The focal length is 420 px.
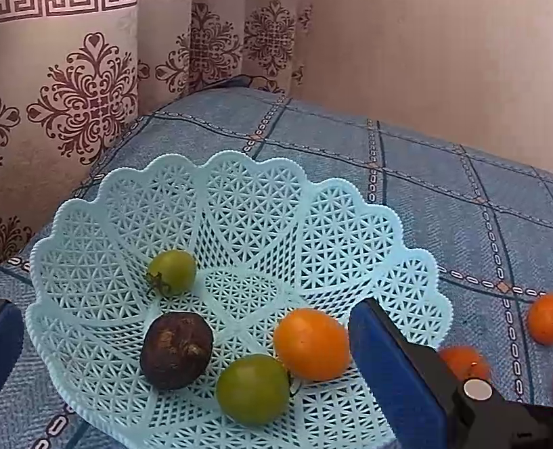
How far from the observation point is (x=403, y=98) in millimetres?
1105

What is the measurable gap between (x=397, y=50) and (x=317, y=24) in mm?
234

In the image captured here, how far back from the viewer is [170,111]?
1.492ft

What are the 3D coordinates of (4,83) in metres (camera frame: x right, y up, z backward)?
(-0.245, 0.129, -0.306)

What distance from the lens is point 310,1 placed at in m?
1.006

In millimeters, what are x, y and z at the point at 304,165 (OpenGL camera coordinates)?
(28, 56, -396)

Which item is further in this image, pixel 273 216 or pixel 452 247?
pixel 452 247

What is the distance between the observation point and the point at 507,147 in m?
1.079

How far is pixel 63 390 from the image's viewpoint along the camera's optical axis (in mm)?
129

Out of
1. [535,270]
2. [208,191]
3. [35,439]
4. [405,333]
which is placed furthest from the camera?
[535,270]

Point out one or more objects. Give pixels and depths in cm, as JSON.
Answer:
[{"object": "dark brown fruit", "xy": [175, 350], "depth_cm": 18.8}, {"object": "green fruit", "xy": [253, 389], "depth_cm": 18.1}, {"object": "basket", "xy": [384, 232], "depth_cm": 26.5}]

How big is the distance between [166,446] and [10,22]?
1.171 feet

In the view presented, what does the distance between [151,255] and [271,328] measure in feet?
0.294

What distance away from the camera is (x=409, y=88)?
1.087m

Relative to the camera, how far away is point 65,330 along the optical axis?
17.7 centimetres

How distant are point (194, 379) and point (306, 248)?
127 millimetres

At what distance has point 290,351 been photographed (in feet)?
0.676
